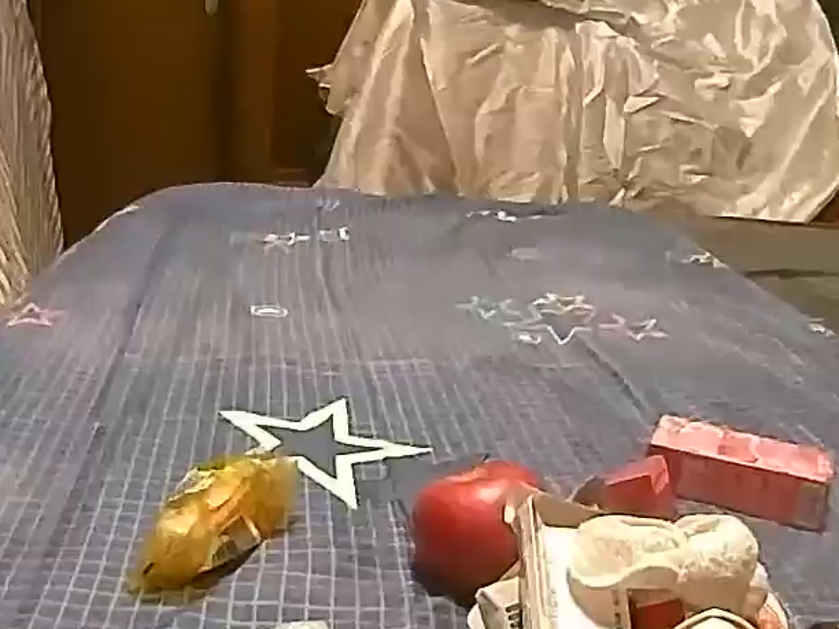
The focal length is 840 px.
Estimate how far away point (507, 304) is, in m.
0.922
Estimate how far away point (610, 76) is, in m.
1.655
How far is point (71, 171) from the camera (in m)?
2.599
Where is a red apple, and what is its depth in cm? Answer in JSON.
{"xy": [461, 518], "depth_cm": 44.0}
